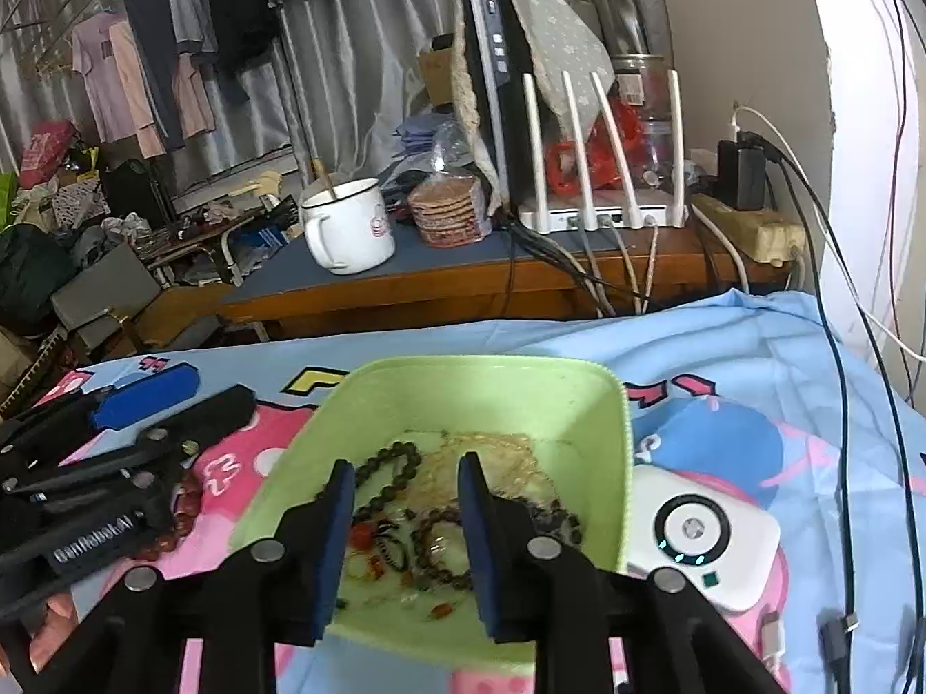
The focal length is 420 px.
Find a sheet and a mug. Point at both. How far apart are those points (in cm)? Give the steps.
Sheet: pixel (731, 376), depth: about 23.7 cm
Mug: pixel (349, 233), depth: about 42.0 cm
Gap across the image: about 32.6 cm
Depth gap = 42.0 - 23.7 = 18.3 cm
Total distance = sqrt(gap across the image^2 + depth gap^2) = sqrt(32.6^2 + 18.3^2) = 37.4 cm
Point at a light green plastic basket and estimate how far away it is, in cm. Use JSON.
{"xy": [567, 404], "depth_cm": 23.4}
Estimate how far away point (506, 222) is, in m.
0.43
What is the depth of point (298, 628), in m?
0.06
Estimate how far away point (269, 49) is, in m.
1.30
